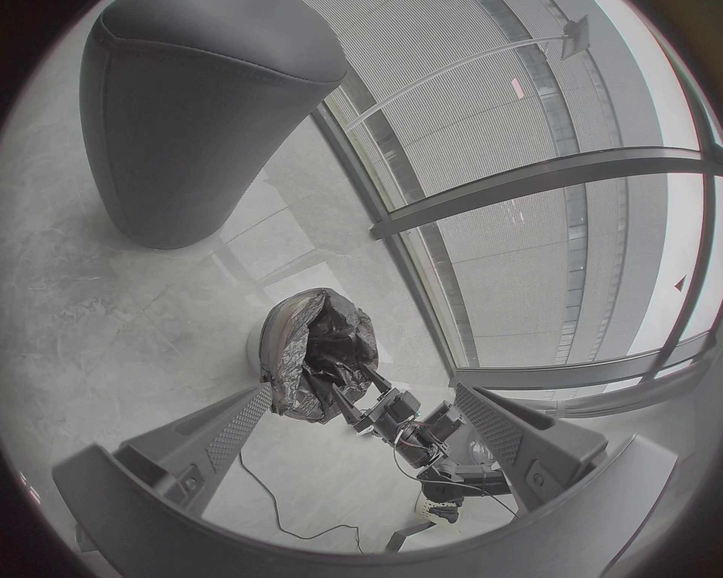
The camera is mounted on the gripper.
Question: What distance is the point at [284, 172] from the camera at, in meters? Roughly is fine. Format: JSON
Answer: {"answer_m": 0.60}

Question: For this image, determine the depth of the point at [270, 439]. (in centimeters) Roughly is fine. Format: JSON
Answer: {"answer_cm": 44}

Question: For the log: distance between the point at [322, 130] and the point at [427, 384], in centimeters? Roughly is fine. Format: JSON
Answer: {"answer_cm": 161}

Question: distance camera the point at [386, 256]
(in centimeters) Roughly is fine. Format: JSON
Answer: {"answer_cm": 102}

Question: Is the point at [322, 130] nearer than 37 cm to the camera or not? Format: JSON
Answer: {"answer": false}

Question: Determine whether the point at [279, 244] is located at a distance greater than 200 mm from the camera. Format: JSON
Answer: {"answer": true}

